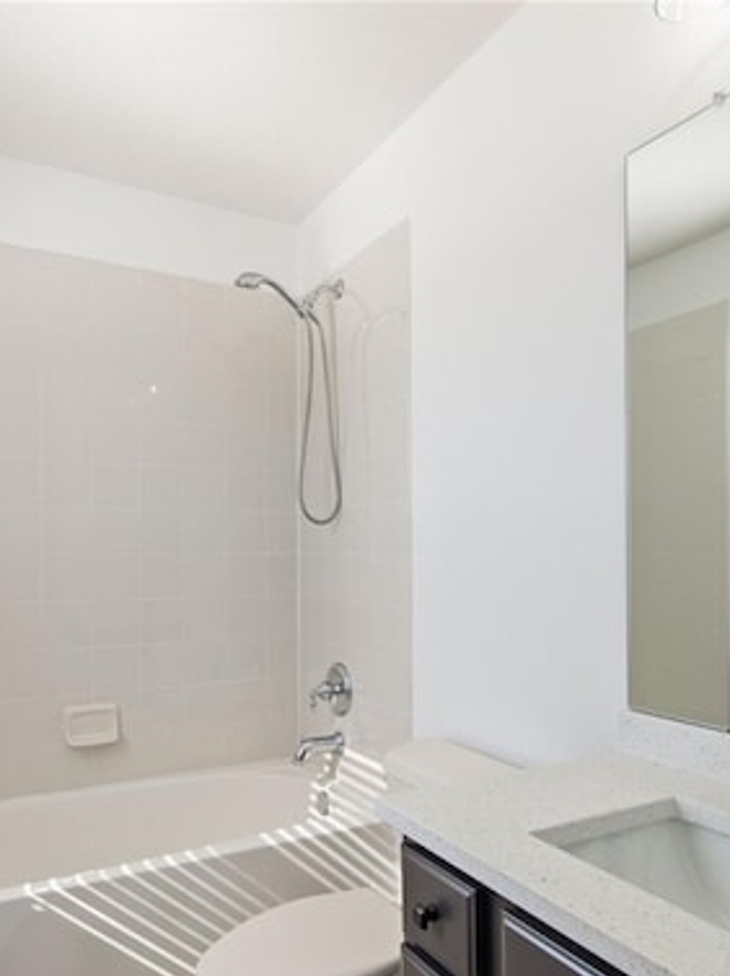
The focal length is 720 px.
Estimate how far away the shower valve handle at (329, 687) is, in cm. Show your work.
Opposite edges: (338, 661), (338, 717)
Physical span ≈ 20.3 cm
Span in the image = 717 − 661 = 56 px
Depth = focal length × physical span ÷ span in the image = 720 × 20.3 ÷ 56 = 261.0 cm
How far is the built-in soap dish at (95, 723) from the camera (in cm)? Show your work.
Opposite edges: (63, 726), (121, 727)
Physical span ≈ 20.5 cm
Span in the image = √((121 − 63)² + (727 − 726)²) = 58 px
Depth = focal length × physical span ÷ span in the image = 720 × 20.5 ÷ 58 = 254.5 cm
